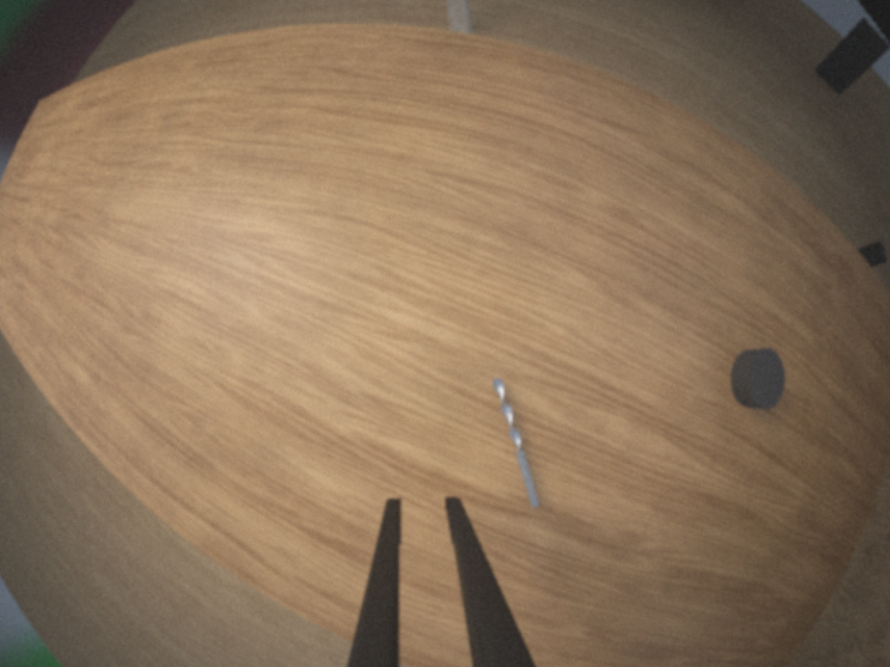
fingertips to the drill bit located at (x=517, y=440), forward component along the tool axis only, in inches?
1.4 in
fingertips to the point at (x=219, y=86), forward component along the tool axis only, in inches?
6.8 in
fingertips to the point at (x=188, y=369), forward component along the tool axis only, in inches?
3.7 in
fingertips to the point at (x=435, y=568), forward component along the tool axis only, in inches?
1.0 in
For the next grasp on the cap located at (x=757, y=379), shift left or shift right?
Right
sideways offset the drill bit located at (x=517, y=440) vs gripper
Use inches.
Right: 2.2 in
